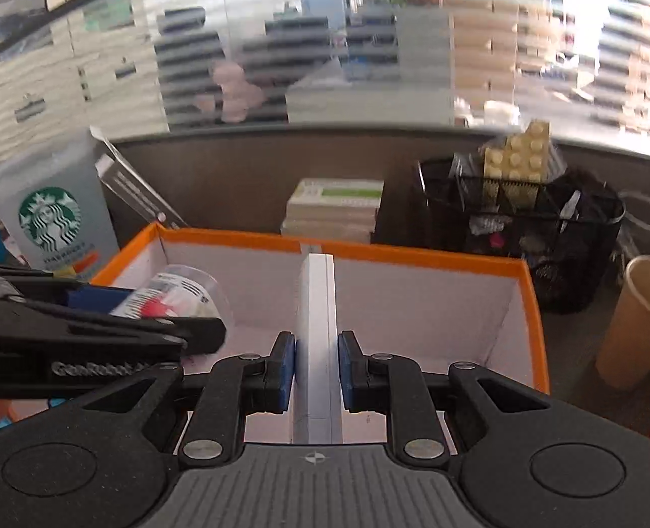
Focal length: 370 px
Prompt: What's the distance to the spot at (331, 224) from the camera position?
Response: 0.380 m

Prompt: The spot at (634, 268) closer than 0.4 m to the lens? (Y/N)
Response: Y

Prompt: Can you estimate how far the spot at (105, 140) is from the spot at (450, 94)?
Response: 0.353 m

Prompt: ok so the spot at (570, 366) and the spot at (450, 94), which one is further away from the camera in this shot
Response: the spot at (450, 94)

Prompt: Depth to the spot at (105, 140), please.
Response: 0.324 m

